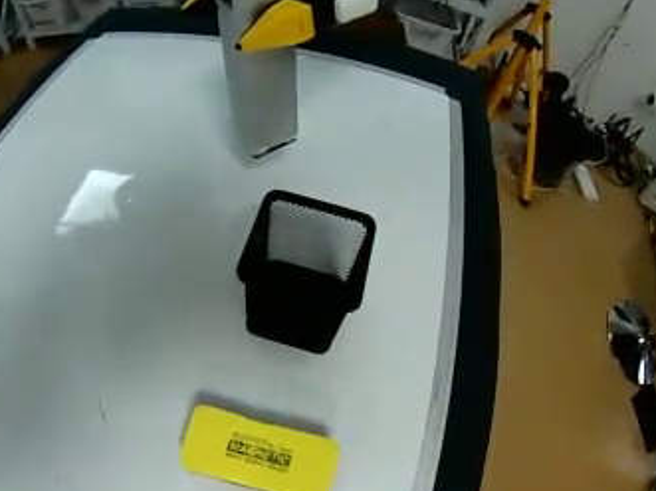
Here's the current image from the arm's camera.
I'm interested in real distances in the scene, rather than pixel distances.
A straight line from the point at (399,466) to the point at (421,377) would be 79 millimeters long.
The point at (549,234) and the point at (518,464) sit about 957 millimeters from each other.
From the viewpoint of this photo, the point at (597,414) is 1205 millimeters away.
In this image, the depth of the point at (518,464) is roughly 1067 millimeters.
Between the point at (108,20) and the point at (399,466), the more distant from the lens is the point at (108,20).
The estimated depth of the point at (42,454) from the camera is 244 millimeters.
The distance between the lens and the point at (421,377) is 338 millimeters.
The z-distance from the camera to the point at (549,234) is 1607 millimeters.
